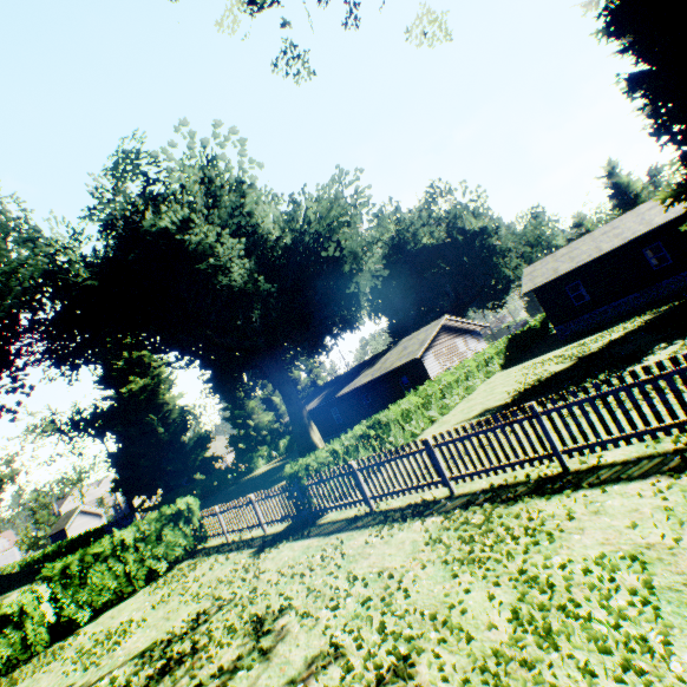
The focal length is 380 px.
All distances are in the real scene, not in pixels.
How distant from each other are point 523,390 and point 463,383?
5747 mm

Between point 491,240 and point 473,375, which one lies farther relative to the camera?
point 491,240

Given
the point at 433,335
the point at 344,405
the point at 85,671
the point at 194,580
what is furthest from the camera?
the point at 344,405

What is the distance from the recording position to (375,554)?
7542 millimetres

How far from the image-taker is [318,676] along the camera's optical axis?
4840 mm

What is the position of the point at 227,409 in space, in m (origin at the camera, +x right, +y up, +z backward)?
(-14.94, -8.35, -48.47)

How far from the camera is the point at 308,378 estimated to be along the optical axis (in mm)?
56913

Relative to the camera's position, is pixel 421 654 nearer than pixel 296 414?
Yes

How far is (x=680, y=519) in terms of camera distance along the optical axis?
4.52 m

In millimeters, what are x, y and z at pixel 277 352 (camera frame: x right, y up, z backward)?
(-5889, -759, -33832)

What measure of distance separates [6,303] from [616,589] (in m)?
28.7

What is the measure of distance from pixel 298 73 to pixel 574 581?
1394cm

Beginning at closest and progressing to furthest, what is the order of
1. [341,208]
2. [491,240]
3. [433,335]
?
[341,208] → [433,335] → [491,240]

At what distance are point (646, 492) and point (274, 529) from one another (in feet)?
36.5

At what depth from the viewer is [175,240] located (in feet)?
74.4

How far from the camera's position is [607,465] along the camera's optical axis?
22.1 ft

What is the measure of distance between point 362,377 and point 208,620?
1065 inches

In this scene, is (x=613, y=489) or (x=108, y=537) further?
(x=108, y=537)

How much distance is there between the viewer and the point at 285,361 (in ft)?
122

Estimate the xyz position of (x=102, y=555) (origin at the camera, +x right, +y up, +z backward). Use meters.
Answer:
(-8.27, -7.23, -12.97)

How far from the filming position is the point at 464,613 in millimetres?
4732

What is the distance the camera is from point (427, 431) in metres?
17.9

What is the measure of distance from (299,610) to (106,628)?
8.10 metres
